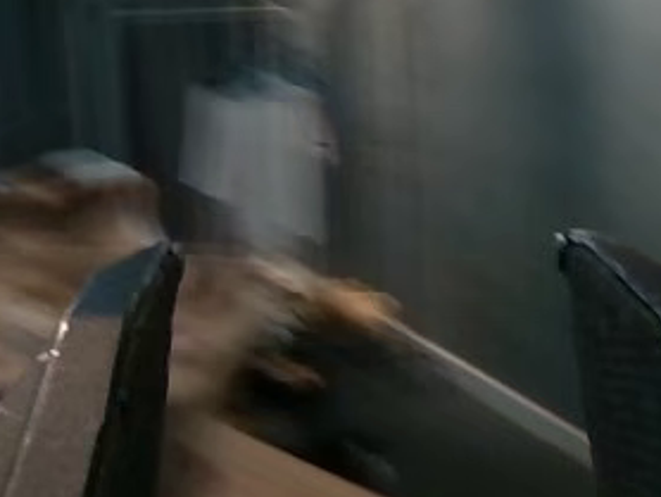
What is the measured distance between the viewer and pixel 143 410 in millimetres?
86

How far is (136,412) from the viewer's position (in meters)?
0.083

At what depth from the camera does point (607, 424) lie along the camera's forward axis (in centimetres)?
9.4

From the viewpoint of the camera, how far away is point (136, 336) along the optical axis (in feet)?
0.282

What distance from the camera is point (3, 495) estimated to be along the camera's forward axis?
0.071 m

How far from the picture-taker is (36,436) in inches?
2.97

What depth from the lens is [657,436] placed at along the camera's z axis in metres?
0.084

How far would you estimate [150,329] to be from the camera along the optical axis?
9.0cm
